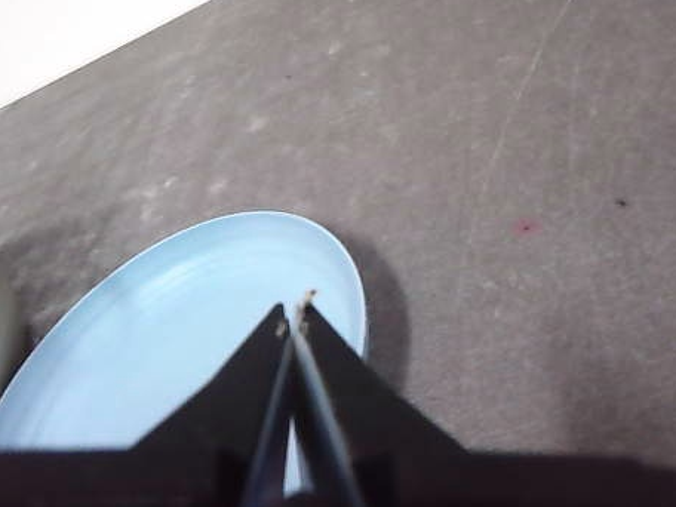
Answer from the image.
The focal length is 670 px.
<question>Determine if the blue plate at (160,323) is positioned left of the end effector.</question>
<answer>yes</answer>
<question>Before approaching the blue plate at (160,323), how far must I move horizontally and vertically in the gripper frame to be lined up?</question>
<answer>0.07 meters left / 0.12 meters down</answer>
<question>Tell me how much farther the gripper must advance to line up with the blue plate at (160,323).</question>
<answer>0.19 meters</answer>
